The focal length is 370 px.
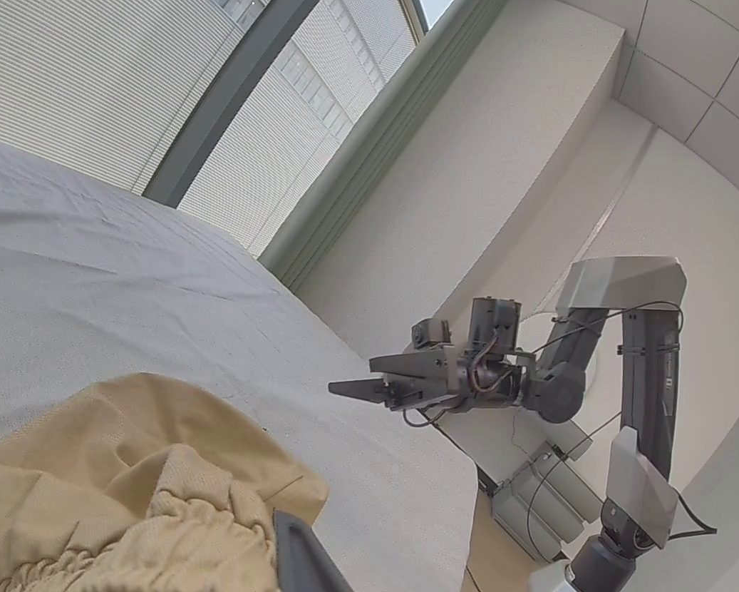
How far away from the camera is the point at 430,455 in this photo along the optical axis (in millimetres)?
942

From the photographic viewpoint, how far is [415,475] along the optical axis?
0.758 meters

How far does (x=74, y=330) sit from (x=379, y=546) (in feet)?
1.632

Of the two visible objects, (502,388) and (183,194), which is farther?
(183,194)

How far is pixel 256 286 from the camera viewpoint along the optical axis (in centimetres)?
115.1

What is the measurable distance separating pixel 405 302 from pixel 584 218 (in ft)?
5.300

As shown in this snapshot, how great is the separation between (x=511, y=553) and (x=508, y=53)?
3037mm

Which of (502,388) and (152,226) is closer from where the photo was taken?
(502,388)

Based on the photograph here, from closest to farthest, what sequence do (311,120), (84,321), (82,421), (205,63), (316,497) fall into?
(82,421)
(316,497)
(84,321)
(205,63)
(311,120)

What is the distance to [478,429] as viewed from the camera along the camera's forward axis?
2731mm

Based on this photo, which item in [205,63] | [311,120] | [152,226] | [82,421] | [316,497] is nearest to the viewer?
[82,421]

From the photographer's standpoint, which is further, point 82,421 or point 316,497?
point 316,497

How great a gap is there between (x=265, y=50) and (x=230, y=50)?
16.3 cm

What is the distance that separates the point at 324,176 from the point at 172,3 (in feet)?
3.704

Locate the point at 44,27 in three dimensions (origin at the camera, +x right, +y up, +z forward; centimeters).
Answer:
(-88.0, 85.4, 67.6)

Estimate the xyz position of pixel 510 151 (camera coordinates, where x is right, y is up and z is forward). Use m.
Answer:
(0.857, 0.836, 2.155)

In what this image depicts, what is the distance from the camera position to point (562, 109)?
6.924 ft

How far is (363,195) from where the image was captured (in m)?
2.253

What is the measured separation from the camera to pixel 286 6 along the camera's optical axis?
1268 mm

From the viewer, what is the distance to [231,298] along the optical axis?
88.2 centimetres

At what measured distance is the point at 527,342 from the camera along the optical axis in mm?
2674

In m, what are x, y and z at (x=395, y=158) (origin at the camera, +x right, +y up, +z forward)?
(0.187, 0.842, 2.286)

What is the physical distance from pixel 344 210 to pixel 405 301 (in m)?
0.634
